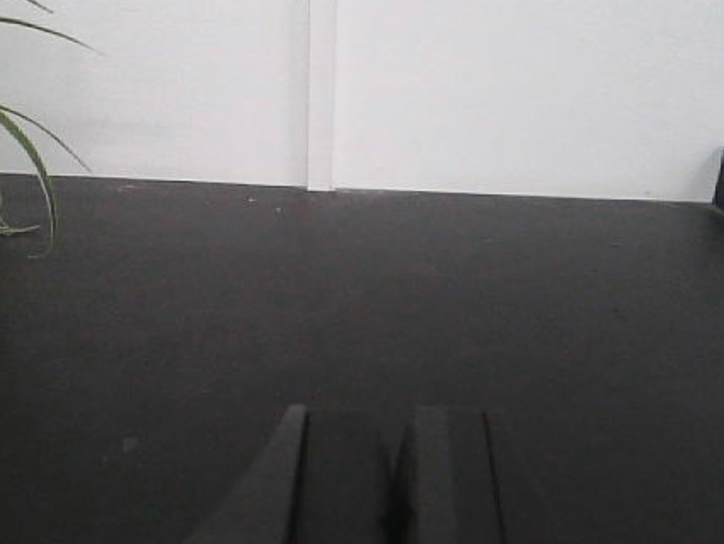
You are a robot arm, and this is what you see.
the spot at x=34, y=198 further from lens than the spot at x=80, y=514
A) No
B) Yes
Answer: B)
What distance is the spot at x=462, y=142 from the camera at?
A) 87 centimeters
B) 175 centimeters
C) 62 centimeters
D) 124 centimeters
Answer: A)
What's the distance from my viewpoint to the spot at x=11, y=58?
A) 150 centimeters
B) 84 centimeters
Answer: B)
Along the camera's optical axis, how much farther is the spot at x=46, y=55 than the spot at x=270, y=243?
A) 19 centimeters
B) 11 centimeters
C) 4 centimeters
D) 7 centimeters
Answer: B)
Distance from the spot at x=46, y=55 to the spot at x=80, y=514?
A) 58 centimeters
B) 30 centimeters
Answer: A)
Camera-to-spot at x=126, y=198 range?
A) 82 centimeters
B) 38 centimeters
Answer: A)
